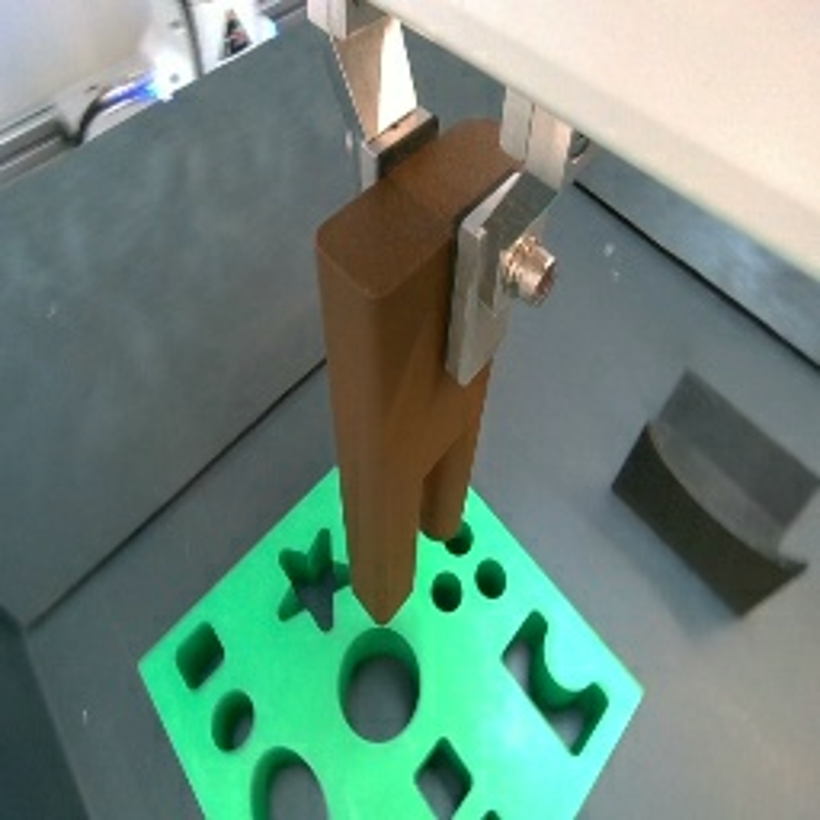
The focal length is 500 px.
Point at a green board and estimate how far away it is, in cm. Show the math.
Pixel: (264, 635)
Edges: (158, 645), (603, 645)
Apparent span = 603 − 158 = 445 px
Real span ≈ 28.8 cm
Distance = focal length × real span / apparent span = 500 × 28.8 / 445 = 32.4 cm
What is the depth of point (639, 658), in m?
0.367
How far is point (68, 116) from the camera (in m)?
0.643
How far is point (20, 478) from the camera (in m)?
0.359
